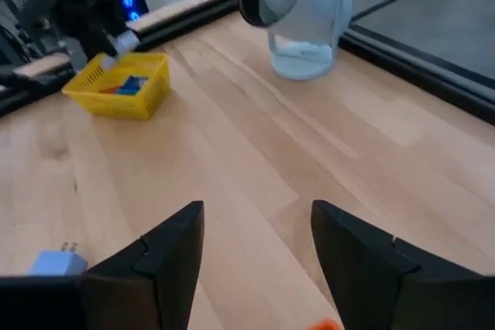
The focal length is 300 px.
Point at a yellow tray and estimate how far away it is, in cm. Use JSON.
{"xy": [139, 64], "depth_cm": 52.9}
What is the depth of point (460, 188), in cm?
30.9
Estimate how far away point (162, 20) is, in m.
0.691
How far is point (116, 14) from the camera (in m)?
0.448
